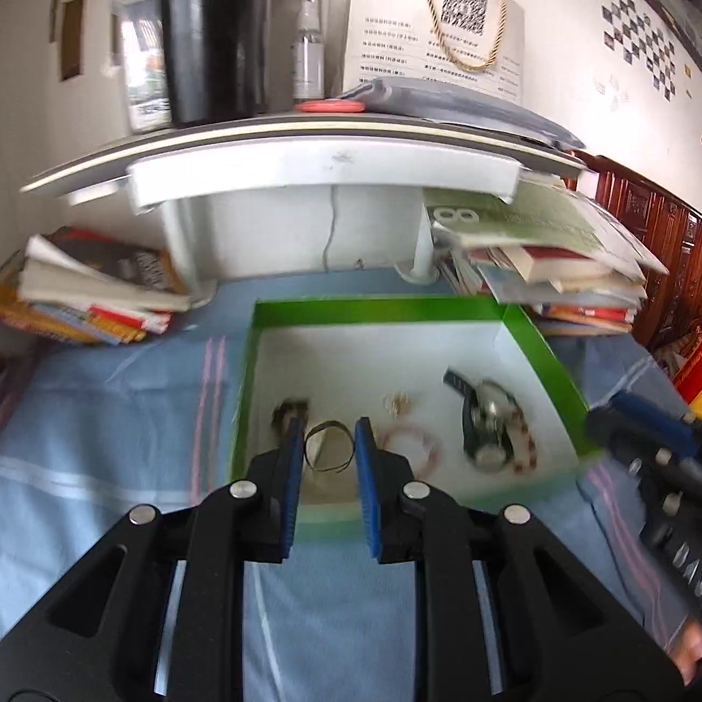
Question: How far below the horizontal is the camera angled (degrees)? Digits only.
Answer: 42

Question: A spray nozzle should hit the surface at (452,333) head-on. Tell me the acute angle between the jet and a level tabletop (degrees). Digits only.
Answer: 13

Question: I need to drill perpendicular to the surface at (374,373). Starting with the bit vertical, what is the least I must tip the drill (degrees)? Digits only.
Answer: 6

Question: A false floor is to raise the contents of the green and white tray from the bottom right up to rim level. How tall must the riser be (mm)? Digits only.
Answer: 69

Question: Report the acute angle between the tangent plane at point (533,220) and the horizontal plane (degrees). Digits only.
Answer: 8

